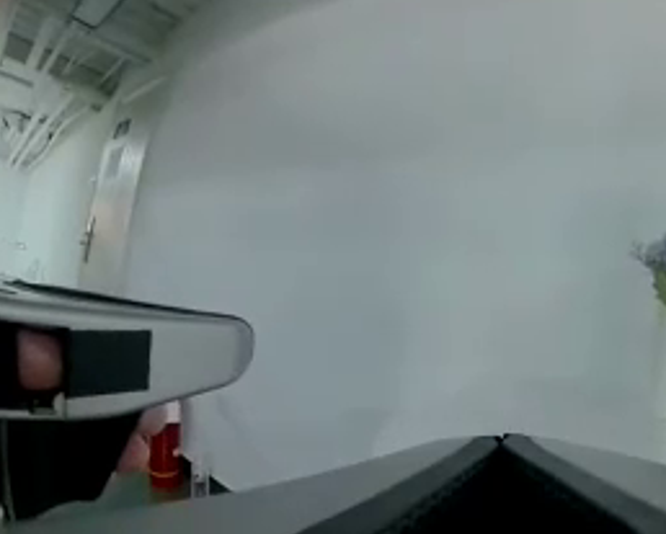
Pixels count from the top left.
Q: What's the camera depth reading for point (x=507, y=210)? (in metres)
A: About 0.84 meters
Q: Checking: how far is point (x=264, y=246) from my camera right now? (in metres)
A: About 1.46 meters
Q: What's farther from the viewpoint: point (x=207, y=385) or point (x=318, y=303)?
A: Point (x=318, y=303)
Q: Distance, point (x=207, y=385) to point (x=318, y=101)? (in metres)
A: About 1.38 meters
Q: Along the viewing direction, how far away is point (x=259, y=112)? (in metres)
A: About 1.64 meters
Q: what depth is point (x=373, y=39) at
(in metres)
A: About 1.26 meters
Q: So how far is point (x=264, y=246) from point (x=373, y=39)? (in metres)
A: About 0.81 meters
